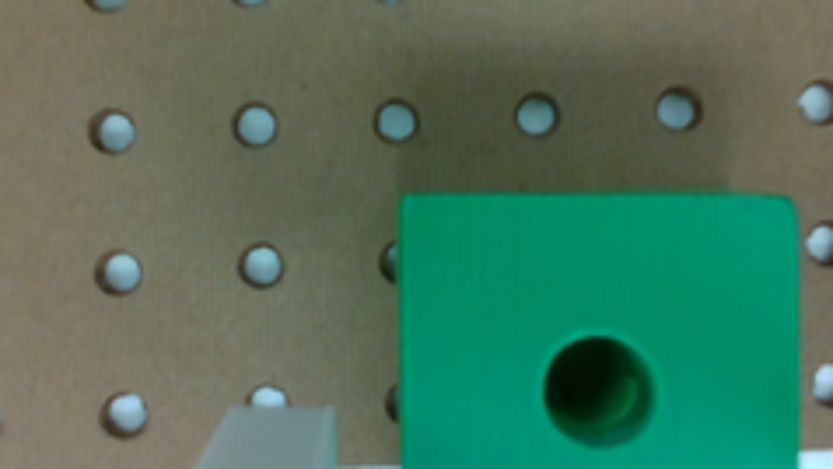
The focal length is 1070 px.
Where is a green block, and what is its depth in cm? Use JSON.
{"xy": [600, 362], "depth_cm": 18.1}
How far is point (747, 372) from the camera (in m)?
0.16
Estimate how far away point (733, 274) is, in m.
0.16
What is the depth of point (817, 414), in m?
0.19
